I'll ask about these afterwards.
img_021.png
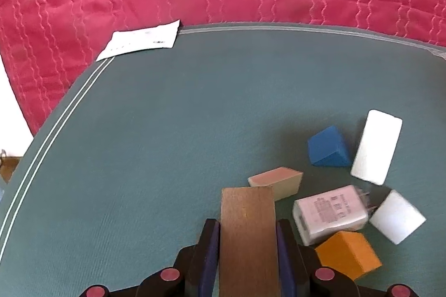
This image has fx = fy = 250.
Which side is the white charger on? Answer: Right
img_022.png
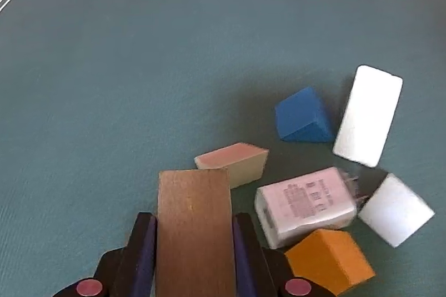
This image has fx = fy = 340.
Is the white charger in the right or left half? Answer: Right
